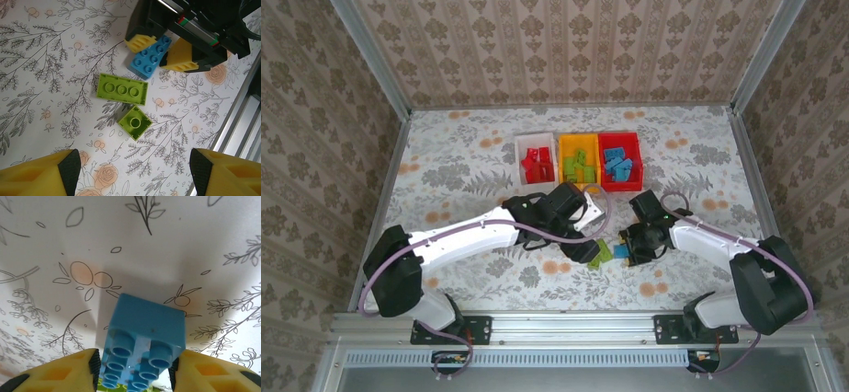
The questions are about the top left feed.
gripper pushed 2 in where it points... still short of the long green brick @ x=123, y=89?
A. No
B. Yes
B
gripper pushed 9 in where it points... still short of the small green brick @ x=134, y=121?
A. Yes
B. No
B
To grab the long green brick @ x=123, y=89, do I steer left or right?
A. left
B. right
A
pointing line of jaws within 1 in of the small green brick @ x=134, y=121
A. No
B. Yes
A
